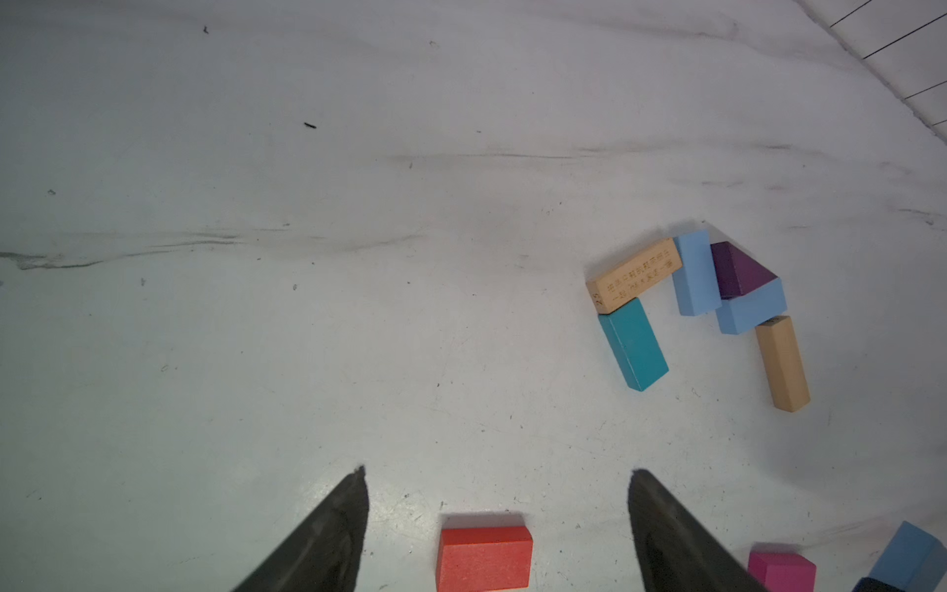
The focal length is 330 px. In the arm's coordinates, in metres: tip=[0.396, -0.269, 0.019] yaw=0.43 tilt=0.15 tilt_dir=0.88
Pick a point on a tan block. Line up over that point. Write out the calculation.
Tan block: pixel (616, 286)
Spot straight below the gripper: (457, 317)
Offset right in the picture ~ 0.106 m
Offset up in the picture ~ 0.002 m
Picture right, in the arm's axes = (cos(yaw), sin(yaw)) = (cos(0.43), sin(0.43)) = (0.909, 0.417)
Picture up, in the arm's axes = (-sin(yaw), cos(yaw)) = (-0.417, 0.909)
Move = offset right * picture right + offset up * picture up = 0.106 * (0.909, 0.417) + 0.002 * (-0.417, 0.909) = (0.096, 0.046) m
New position = tip + move = (0.396, -0.269) + (0.096, 0.046) = (0.492, -0.223) m
Length of the move = sqrt(0.096**2 + 0.046**2) = 0.106 m
Lined up before the move (within 0.02 m)? 0.106 >= 0.02, so no
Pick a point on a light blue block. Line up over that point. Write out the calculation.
Light blue block: pixel (695, 278)
Spot straight below the gripper: (457, 317)
Offset right in the picture ~ 0.176 m
Offset up in the picture ~ -0.002 m
Picture right, in the arm's axes = (cos(yaw), sin(yaw)) = (cos(0.43), sin(0.43)) = (0.909, 0.417)
Picture up, in the arm's axes = (-sin(yaw), cos(yaw)) = (-0.417, 0.909)
Move = offset right * picture right + offset up * picture up = 0.176 * (0.909, 0.417) + (-0.002) * (-0.417, 0.909) = (0.161, 0.072) m
New position = tip + move = (0.396, -0.269) + (0.161, 0.072) = (0.557, -0.197) m
Length of the move = sqrt(0.161**2 + 0.072**2) = 0.176 m
Lined up before the move (within 0.02 m)? 0.176 >= 0.02, so no
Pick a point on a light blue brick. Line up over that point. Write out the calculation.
Light blue brick: pixel (741, 313)
Spot straight below the gripper: (457, 317)
Offset right in the picture ~ 0.211 m
Offset up in the picture ~ -0.025 m
Picture right, in the arm's axes = (cos(yaw), sin(yaw)) = (cos(0.43), sin(0.43)) = (0.909, 0.417)
Picture up, in the arm's axes = (-sin(yaw), cos(yaw)) = (-0.417, 0.909)
Move = offset right * picture right + offset up * picture up = 0.211 * (0.909, 0.417) + (-0.025) * (-0.417, 0.909) = (0.202, 0.065) m
New position = tip + move = (0.396, -0.269) + (0.202, 0.065) = (0.598, -0.204) m
Length of the move = sqrt(0.202**2 + 0.065**2) = 0.212 m
Lined up before the move (within 0.02 m)? 0.212 >= 0.02, so no
